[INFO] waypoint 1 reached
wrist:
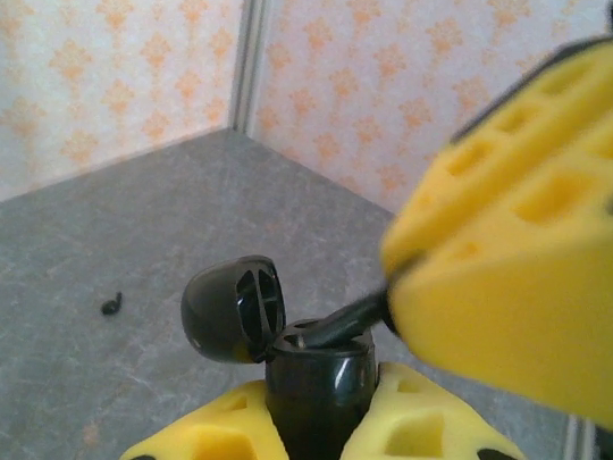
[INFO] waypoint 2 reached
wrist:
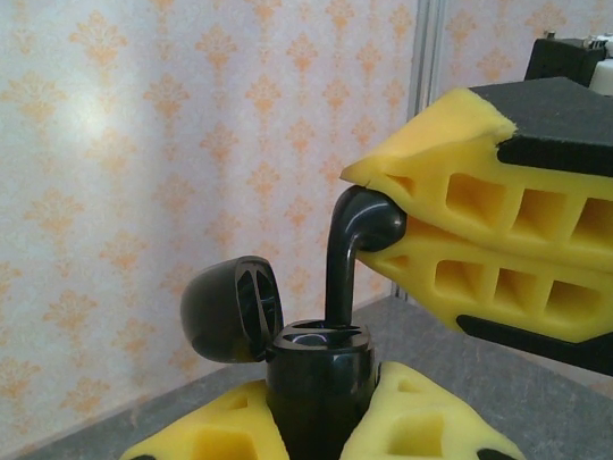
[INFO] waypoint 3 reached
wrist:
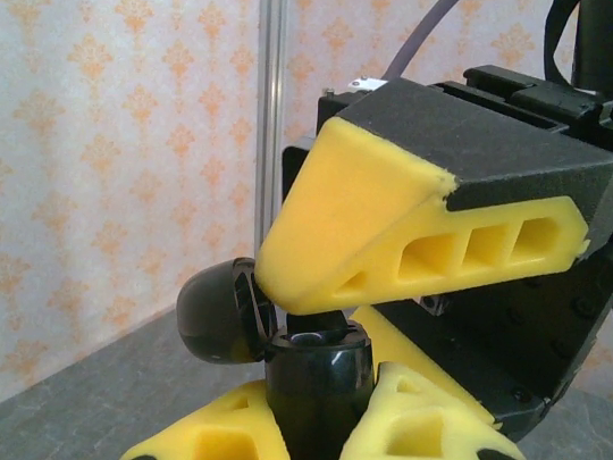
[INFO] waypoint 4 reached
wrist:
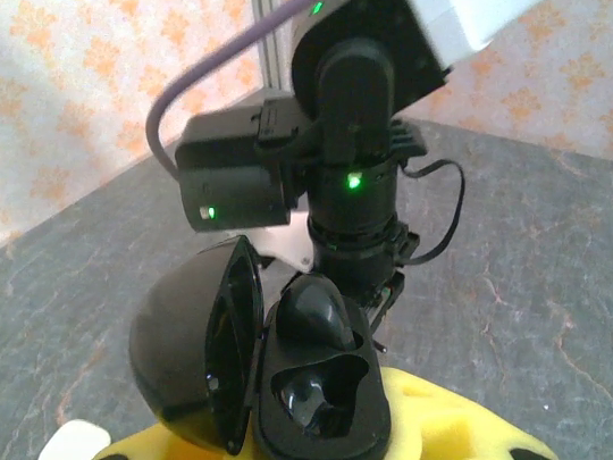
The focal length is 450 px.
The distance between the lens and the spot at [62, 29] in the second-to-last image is 20.9 in.
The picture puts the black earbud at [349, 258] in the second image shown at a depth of 3.7 in.
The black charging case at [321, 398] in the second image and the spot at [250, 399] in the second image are 0.6 in apart.
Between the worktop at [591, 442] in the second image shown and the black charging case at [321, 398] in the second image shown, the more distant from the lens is the worktop.
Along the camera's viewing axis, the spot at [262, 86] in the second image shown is 24.9 in out.
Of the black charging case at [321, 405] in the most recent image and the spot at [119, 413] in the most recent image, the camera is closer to the black charging case at [321, 405] in the most recent image.
